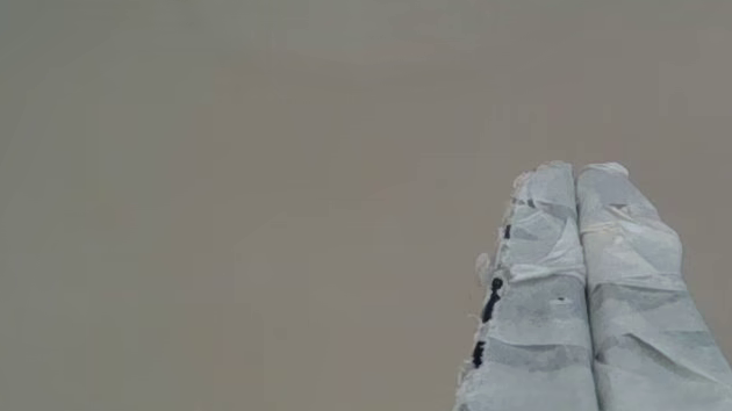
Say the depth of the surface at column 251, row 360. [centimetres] 27.0 cm.
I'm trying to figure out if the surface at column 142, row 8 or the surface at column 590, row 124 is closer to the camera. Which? The surface at column 590, row 124.
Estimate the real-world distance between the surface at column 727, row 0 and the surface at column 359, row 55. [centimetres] 17.2 cm.
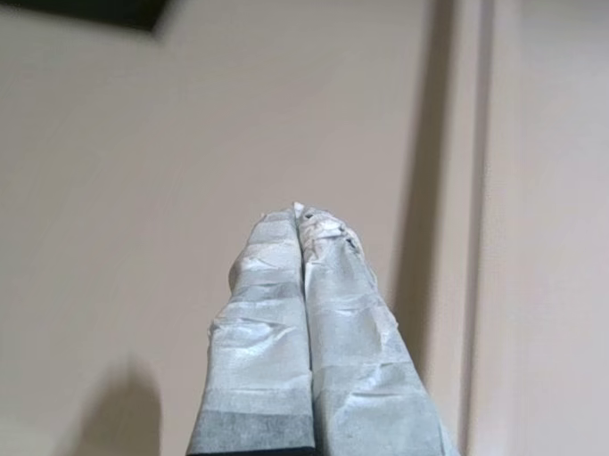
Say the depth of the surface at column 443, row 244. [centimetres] 26.3 cm.
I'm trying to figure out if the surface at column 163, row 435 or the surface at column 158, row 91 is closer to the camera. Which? The surface at column 163, row 435.
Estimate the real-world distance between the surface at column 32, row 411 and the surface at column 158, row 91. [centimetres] 17.5 cm.
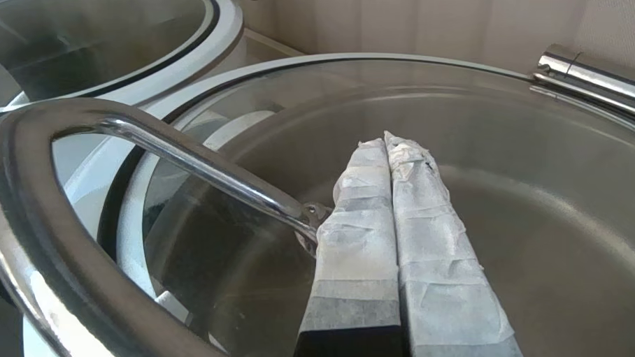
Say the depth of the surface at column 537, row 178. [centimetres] 31.4 cm.
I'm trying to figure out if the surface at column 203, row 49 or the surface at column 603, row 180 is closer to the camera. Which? The surface at column 603, row 180.
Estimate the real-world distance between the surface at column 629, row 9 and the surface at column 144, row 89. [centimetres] 36.2 cm.
